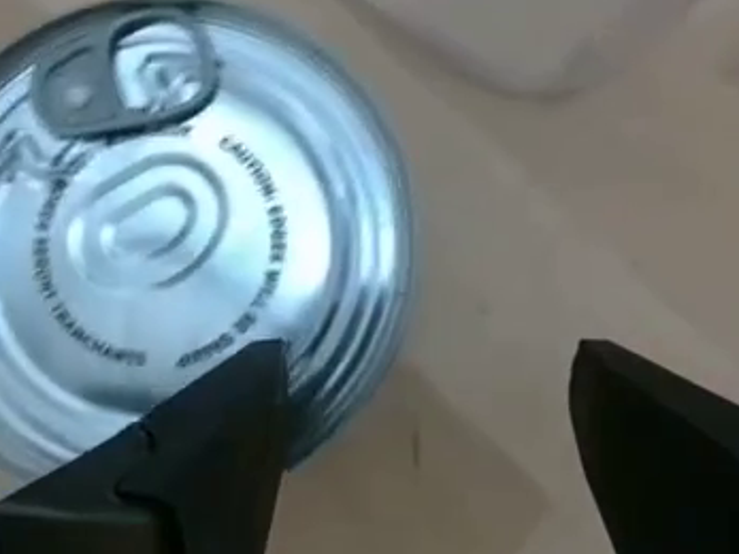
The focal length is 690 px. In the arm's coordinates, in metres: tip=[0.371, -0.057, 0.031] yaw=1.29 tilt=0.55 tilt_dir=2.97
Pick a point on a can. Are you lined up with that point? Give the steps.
Can: at (154, 241)
Where the gripper would land: (421, 367)
Error right in the image ≈ -0.040 m
Error up in the image ≈ 0.017 m
Image right, in the arm's axes = (cos(yaw), sin(yaw)) = (cos(1.29), sin(1.29)) = (0.277, 0.961)
Image up, in the arm's axes = (-sin(yaw), cos(yaw)) = (-0.961, 0.277)
Move = error right × image right + error up × image up = -0.040 × (0.277, 0.961) + 0.017 × (-0.961, 0.277) = (-0.027, -0.034) m
Goal = tip + move = (0.371, -0.057) + (-0.027, -0.034) = (0.344, -0.091) m
Distance to move = √((-0.027)² + (-0.034)²) = 0.043 m
Lined up (within 0.02 m)? 0.043 ≥ 0.02, so no
